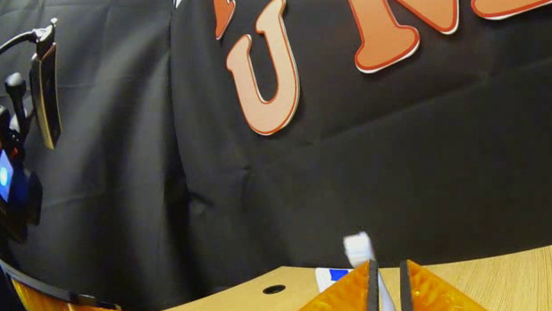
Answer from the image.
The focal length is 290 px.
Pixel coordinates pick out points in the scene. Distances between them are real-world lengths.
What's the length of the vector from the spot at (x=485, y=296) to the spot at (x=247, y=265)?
roughly 677 millimeters
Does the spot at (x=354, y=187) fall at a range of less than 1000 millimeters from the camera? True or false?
true
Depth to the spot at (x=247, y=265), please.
It's about 799 millimeters away.
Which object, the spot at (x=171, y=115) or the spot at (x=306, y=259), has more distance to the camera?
I think the spot at (x=171, y=115).
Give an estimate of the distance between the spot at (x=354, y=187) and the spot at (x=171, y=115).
roughly 721 millimeters
